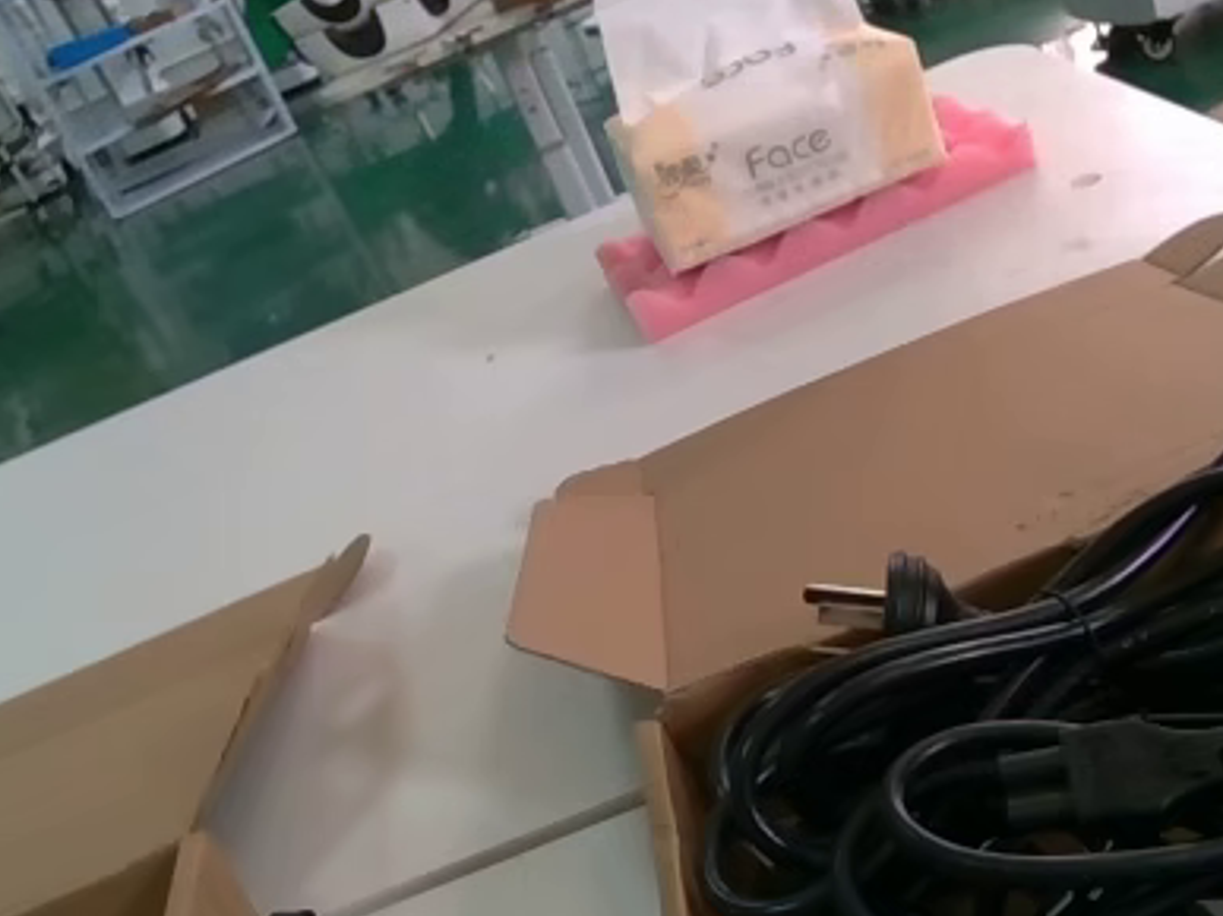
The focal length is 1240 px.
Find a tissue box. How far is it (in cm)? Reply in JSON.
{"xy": [766, 137], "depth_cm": 62.5}
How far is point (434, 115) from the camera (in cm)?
470.7
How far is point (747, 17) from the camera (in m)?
0.66
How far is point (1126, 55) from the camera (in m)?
2.57
